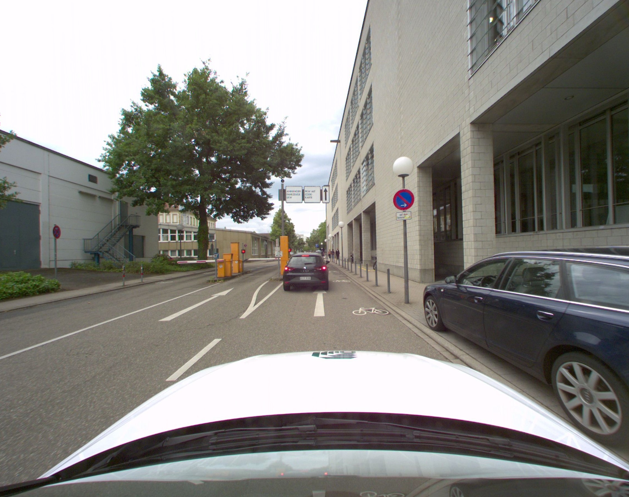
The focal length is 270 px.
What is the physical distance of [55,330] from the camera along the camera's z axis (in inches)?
228

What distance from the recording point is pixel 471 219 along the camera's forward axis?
23.4 feet

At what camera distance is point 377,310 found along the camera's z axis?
6.80m

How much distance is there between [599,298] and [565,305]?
0.24 metres

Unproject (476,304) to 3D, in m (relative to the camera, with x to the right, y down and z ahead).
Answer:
(2.10, 0.72, 3.35)

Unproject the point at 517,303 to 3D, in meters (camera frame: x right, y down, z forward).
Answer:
(2.14, 0.57, 2.69)

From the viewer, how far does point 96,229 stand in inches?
918

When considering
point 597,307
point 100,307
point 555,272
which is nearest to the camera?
point 597,307

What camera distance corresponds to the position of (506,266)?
313cm

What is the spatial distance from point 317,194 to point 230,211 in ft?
58.4

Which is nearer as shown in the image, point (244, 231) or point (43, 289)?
point (43, 289)

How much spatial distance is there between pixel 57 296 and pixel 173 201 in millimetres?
11985

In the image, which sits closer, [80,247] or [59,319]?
[59,319]

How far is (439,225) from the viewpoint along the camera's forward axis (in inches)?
575

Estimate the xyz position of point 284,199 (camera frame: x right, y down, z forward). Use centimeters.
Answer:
(-185, -308, 1701)

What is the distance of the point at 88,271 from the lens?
18.4 metres

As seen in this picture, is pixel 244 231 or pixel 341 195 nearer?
pixel 341 195

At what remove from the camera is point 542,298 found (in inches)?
98.5

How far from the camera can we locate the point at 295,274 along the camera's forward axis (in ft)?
31.7

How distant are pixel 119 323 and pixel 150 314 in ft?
2.62

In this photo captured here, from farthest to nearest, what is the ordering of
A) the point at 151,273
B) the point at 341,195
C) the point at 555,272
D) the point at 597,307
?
the point at 341,195
the point at 151,273
the point at 555,272
the point at 597,307

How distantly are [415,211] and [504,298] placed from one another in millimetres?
8745

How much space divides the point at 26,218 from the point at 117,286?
1045 cm
